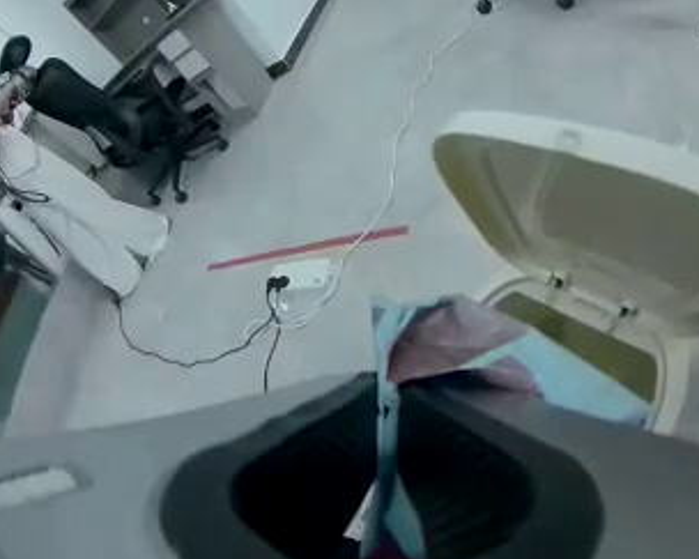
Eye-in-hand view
The cream plastic trash bin at 621,226 or the point at 263,320, farther from camera? Answer: The point at 263,320 is deeper.
Please tell me the depth of the point at 150,261 as seen from the camera. Answer: Depth: 177.4 centimeters.
Depth to the point at 297,21, please. Answer: Somewhere near 207.8 centimeters.
distance from camera to the point at 573,175? Answer: It's roughly 11.8 centimeters from the lens.
